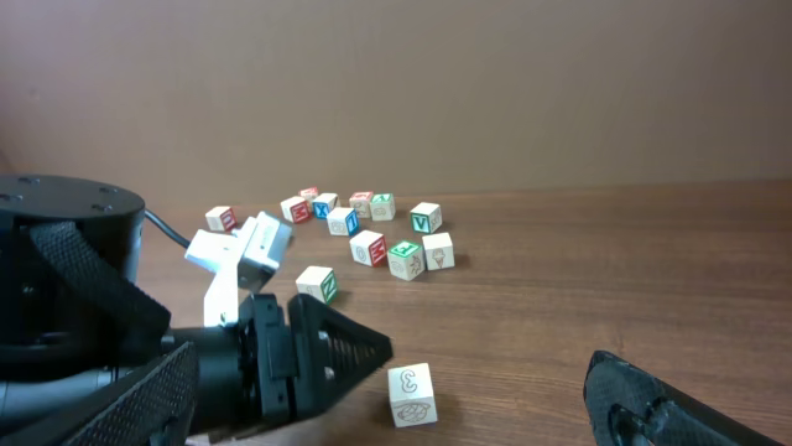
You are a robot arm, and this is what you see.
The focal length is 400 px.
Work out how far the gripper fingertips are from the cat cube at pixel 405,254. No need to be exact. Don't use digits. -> Thirty-four centimetres.
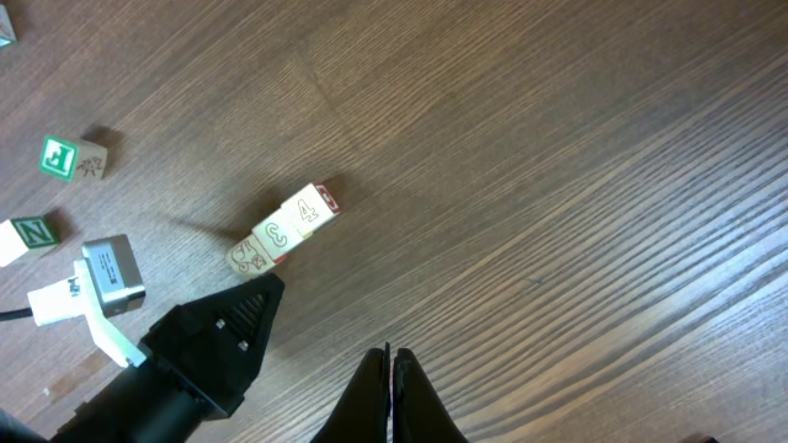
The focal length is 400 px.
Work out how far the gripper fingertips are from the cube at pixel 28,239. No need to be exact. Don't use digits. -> Thirty-eight centimetres.
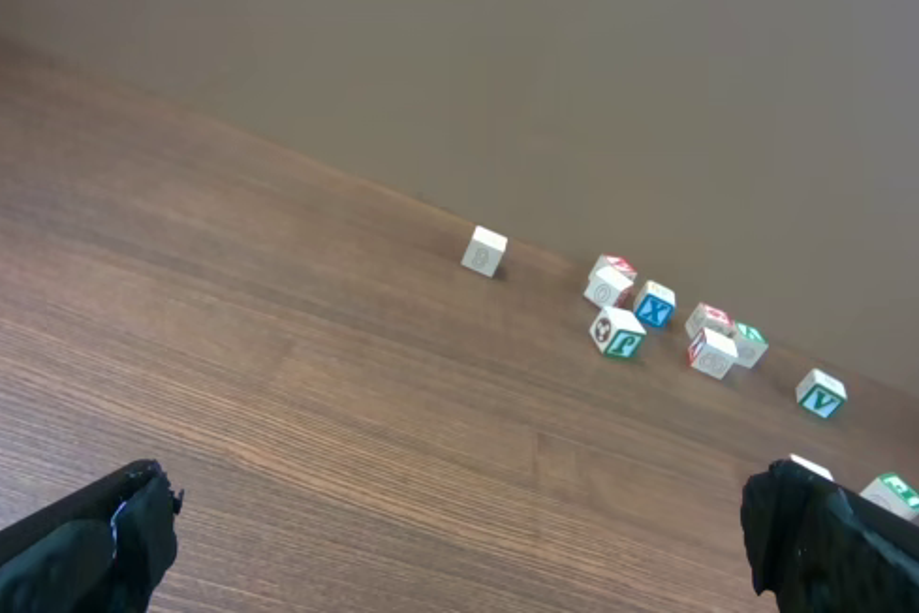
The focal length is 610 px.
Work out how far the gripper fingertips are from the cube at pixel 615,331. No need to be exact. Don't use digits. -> Forty-two centimetres.
